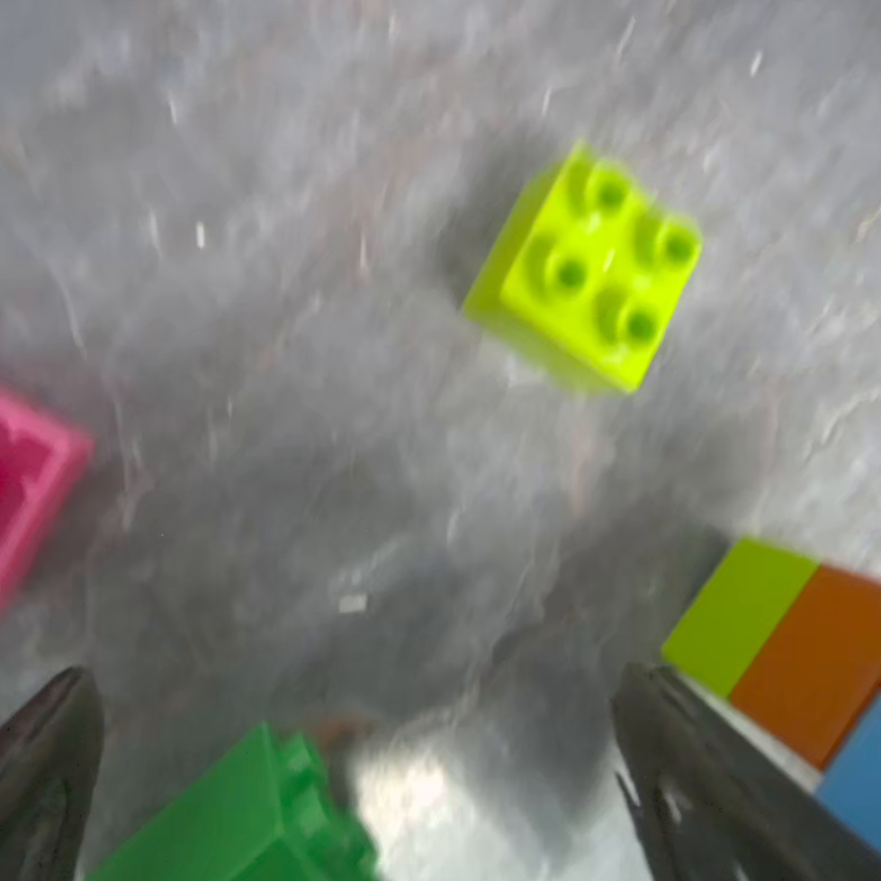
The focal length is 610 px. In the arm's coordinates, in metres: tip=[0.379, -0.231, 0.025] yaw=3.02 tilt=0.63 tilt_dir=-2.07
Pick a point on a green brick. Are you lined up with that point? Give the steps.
Green brick: at (244, 828)
Going straight down, the gripper lands at: (327, 666)
Error right in the picture ≈ -0.018 m
Error up in the picture ≈ -0.012 m
Picture right, in the arm's axes = (cos(yaw), sin(yaw)) = (cos(3.02), sin(3.02)) = (-0.993, 0.121)
Picture up, in the arm's axes = (-sin(yaw), cos(yaw)) = (-0.121, -0.993)
Move = error right × picture right + error up × picture up = -0.018 × (-0.993, 0.121) + (-0.012) × (-0.121, -0.993) = (0.019, 0.010) m
Target = tip + move = (0.379, -0.231) + (0.019, 0.010) = (0.398, -0.221) m
Length of the move = √(0.019² + 0.010²) = 0.021 m
Lined up (within 0.02 m)? 0.021 ≥ 0.02, so no
